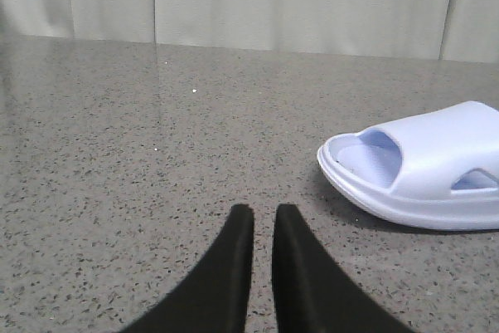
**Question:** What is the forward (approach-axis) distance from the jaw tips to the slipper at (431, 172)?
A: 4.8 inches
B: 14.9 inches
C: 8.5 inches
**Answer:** A

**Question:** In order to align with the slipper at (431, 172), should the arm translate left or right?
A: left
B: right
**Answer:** B

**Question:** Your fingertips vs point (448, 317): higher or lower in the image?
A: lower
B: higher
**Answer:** B

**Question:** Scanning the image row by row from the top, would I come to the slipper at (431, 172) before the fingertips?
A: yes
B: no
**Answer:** A

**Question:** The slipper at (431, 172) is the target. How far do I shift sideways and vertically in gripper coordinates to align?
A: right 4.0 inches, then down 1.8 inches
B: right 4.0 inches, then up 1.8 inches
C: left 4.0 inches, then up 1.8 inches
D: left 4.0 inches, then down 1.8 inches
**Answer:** A

